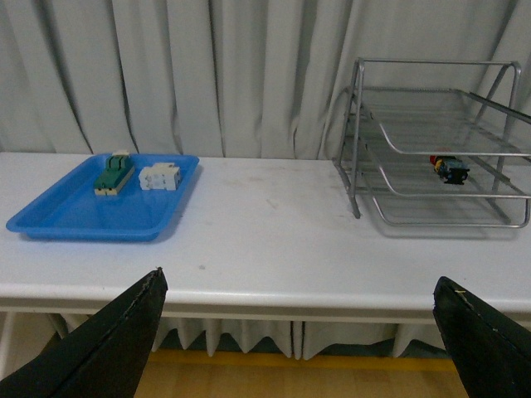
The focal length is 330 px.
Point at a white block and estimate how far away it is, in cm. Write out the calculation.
Location: (159, 176)
Endpoints: (138, 176), (180, 176)
Span in pixels = 180 - 138 = 42 px
Actual span ≈ 8.4 cm
Distance = focal length * actual span / span in pixels = 330 * 8.4 / 42 = 66.0 cm
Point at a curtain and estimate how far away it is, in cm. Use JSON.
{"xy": [207, 74], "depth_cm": 71.9}
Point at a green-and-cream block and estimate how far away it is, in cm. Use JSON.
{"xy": [112, 174], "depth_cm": 69.1}
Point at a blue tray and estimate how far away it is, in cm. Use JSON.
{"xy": [75, 218], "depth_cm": 60.6}
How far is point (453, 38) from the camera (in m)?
0.67
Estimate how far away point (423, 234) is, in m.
0.57
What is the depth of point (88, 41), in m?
0.69
